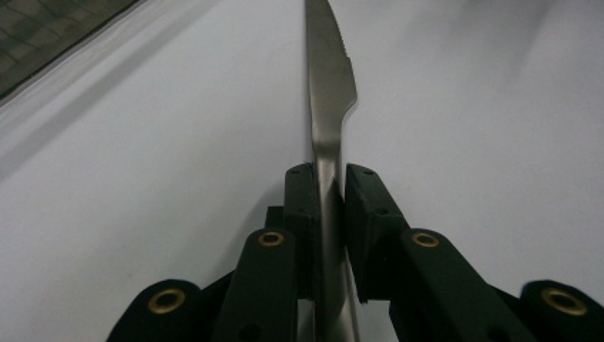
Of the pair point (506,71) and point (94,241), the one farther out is point (506,71).
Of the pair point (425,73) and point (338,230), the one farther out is point (425,73).
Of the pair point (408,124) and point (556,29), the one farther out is point (556,29).
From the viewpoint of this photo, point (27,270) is 10 cm away.
